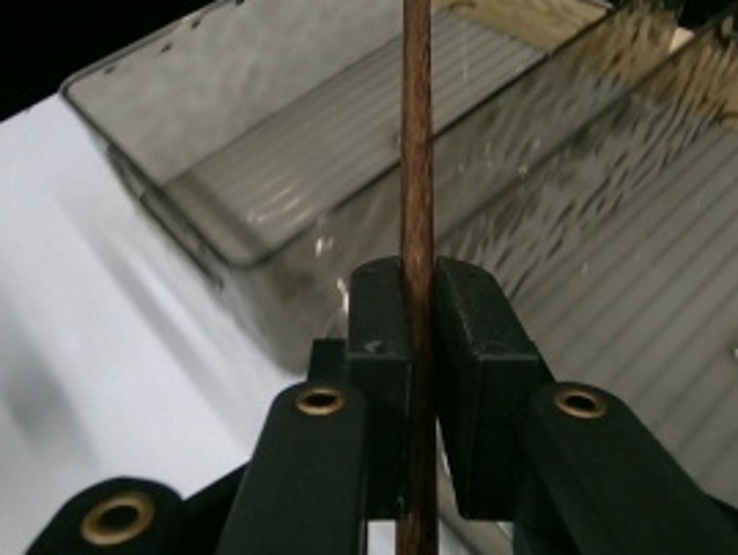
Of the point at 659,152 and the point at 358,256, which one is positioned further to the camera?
the point at 659,152

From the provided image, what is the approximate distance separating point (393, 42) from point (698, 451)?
0.939 feet

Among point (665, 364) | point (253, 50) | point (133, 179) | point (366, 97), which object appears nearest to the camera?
point (665, 364)

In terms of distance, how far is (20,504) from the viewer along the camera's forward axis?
22.8cm

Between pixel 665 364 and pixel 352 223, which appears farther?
pixel 665 364

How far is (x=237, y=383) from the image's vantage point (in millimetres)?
248

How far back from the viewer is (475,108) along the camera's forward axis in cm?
21.6

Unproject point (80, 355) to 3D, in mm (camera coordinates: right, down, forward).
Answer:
(-130, 35, 266)

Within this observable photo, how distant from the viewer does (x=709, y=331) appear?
23.4cm

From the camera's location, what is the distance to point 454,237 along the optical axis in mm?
188

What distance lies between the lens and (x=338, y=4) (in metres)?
0.34

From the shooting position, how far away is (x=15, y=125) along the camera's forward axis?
0.38m

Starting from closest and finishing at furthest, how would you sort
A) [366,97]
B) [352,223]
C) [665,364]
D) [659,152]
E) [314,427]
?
1. [314,427]
2. [352,223]
3. [665,364]
4. [659,152]
5. [366,97]

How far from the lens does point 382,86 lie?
1.152ft

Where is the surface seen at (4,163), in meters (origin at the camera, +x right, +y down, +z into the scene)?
(-0.225, -0.070, 0.359)

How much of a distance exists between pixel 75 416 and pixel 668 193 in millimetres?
280

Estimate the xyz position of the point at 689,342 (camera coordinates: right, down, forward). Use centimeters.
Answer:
(12.3, 2.5, 23.2)

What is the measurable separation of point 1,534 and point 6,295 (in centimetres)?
12.1

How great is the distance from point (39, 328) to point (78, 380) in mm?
41

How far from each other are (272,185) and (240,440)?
0.455 ft

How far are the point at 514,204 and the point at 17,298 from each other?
0.800 feet

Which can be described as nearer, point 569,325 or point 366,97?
point 569,325

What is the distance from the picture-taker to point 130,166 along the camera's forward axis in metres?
0.23
